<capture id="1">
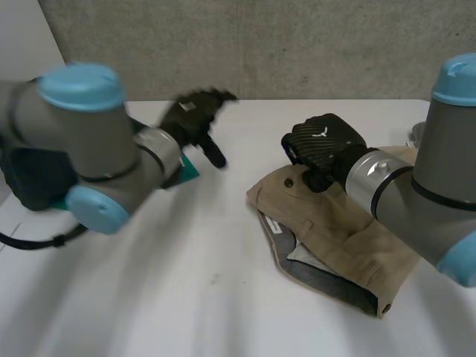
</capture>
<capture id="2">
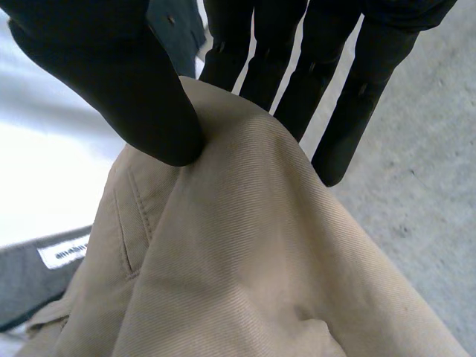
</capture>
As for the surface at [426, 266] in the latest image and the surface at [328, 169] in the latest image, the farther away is the surface at [426, 266] in the latest image.
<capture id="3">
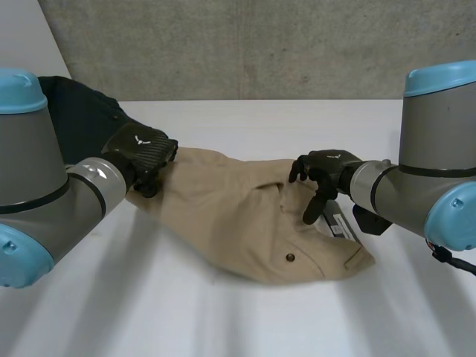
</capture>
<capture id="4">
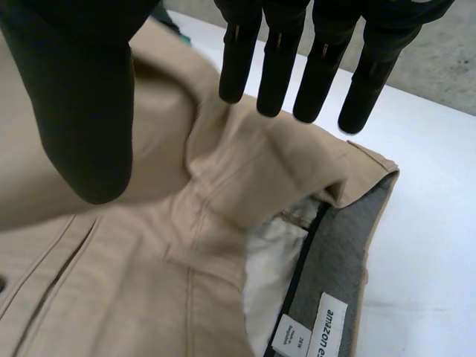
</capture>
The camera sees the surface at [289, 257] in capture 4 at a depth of 217 mm.
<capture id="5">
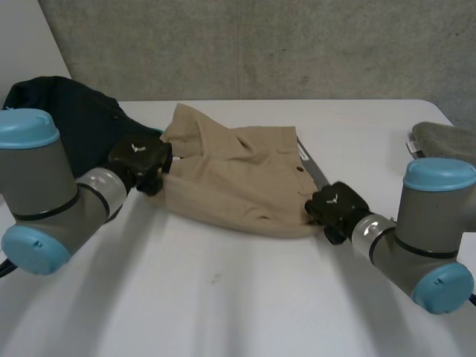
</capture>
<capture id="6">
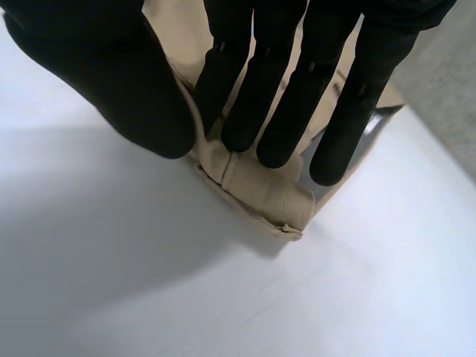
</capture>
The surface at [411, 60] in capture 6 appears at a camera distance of 555 mm.
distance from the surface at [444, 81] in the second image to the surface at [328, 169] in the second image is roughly 552 mm
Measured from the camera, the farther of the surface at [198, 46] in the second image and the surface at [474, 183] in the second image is the surface at [198, 46] in the second image.
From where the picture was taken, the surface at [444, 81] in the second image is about 531 mm away.
